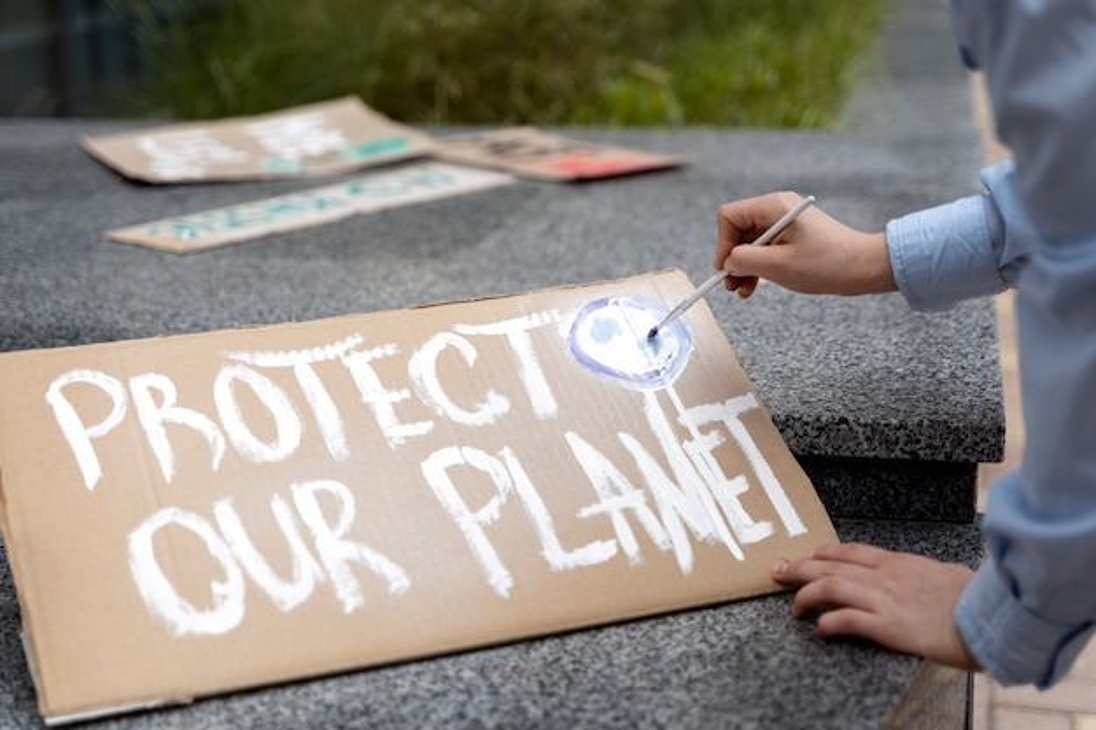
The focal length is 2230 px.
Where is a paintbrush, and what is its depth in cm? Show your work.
Position in the image: (725, 273)
Edges: (648, 336), (813, 196)
Size in the image = √((813 - 648)² + (336 - 196)²) = 216 px
True size ≈ 18.7 cm
Distance = focal length · true size / size in the image = 2230 · 18.7 / 216 = 193.1 cm
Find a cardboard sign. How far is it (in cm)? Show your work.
Position in the image: (310, 209)
Edges: (107, 237), (510, 177)
Size in the image = √((510 - 107)² + (237 - 177)²) = 407 px
True size ≈ 52.7 cm
Distance = focal length · true size / size in the image = 2230 · 52.7 / 407 = 288.7 cm
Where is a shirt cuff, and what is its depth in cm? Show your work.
Position in the image: (1014, 634)
Edges: (962, 596), (1067, 671)
Size in the image = √((1067 - 962)² + (671 - 596)²) = 129 px
True size ≈ 9.4 cm
Distance = focal length · true size / size in the image = 2230 · 9.4 / 129 = 162.5 cm
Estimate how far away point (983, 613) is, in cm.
164.0
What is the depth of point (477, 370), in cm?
192.4
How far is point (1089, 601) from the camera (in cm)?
158.3
